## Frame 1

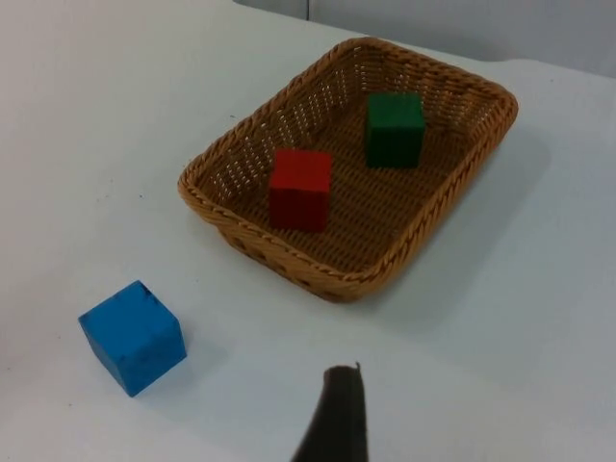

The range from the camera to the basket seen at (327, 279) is 16.3 in.
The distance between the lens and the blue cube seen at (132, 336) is 15.6 in.
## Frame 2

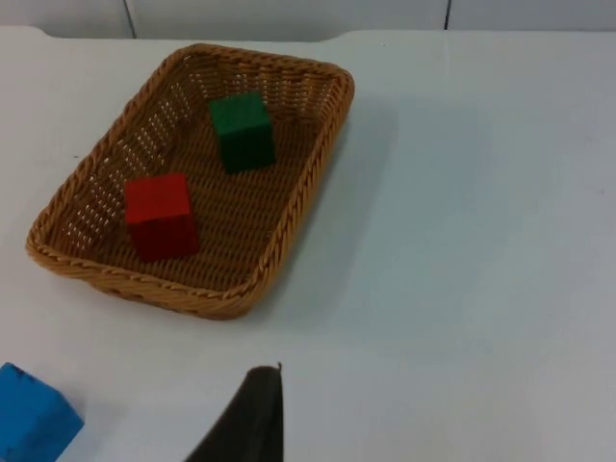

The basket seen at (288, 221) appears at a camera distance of 17.6 in.
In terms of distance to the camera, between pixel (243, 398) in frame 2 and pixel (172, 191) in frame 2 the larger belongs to pixel (172, 191) in frame 2.
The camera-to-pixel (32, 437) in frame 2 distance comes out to 14.5 in.
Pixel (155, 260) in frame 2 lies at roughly 19.4 in from the camera.
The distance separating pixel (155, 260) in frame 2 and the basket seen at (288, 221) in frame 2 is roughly 4.9 in.
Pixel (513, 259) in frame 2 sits 19.4 in from the camera.
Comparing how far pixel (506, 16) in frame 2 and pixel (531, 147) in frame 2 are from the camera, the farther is pixel (506, 16) in frame 2.
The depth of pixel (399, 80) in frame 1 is 24.0 in.
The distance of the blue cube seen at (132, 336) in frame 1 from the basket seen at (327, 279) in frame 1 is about 5.4 in.
